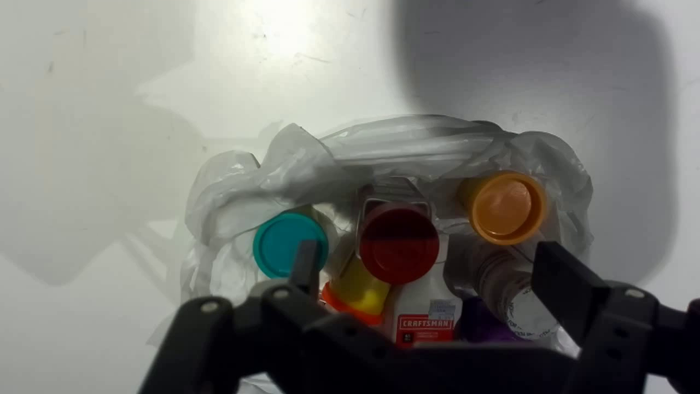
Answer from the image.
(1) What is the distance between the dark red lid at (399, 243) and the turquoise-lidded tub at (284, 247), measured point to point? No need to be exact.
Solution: 0.08 m.
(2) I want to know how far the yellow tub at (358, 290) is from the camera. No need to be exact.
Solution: 0.29 m.
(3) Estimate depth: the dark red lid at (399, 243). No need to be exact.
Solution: 0.24 m.
